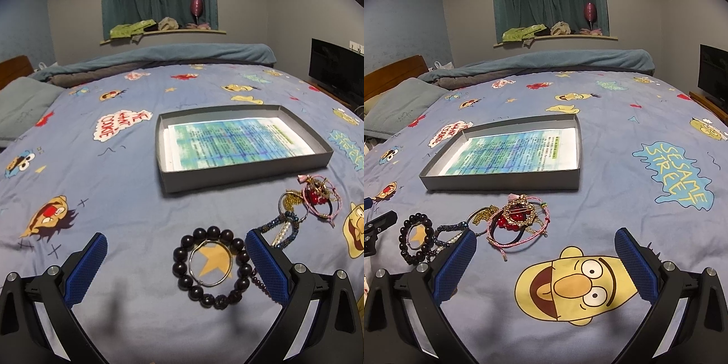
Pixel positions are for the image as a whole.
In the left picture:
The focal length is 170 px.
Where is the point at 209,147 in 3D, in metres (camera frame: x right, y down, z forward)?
(0.047, -0.060, 0.291)

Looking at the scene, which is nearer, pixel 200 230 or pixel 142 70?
pixel 200 230

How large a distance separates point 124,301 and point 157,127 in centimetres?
28.1

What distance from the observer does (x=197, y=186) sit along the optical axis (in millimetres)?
222

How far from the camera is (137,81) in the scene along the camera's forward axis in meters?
0.695

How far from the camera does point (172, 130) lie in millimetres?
341

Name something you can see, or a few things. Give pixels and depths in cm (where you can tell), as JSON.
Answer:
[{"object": "dark bead bracelet", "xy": [240, 271]}, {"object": "thin silver bangle", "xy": [210, 265]}, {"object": "grey shallow box", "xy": [247, 178], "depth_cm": 22.2}]

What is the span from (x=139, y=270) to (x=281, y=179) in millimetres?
223

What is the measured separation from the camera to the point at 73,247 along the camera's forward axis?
0.165 meters

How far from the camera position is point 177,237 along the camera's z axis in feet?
0.598

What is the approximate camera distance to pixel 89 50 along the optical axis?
4.811ft

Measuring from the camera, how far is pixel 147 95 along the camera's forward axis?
20.95 inches

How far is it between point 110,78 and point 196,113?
0.806m

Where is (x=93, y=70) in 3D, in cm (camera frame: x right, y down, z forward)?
(-57.4, -74.5, 85.4)

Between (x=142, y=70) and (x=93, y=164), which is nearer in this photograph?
(x=93, y=164)

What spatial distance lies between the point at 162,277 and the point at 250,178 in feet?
0.545

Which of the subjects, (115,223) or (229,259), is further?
(115,223)

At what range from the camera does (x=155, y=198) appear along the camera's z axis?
226mm
